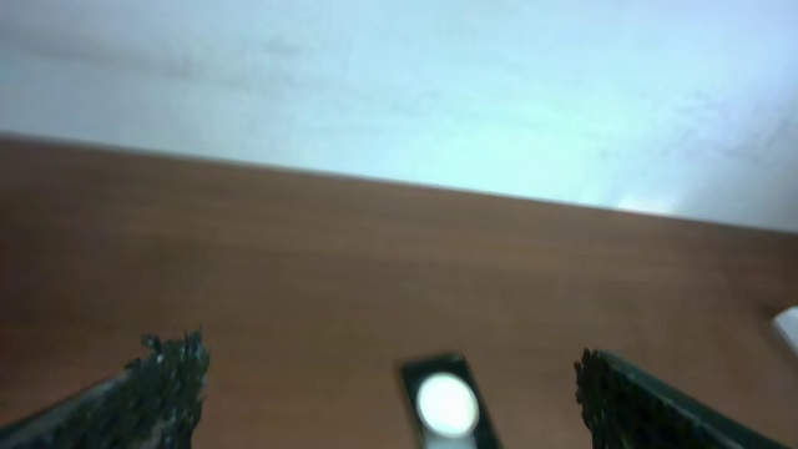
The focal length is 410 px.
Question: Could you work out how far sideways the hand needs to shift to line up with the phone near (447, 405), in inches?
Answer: 1.7 in to the right

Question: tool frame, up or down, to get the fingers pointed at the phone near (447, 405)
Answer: down

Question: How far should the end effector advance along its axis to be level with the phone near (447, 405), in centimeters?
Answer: 19.1 cm

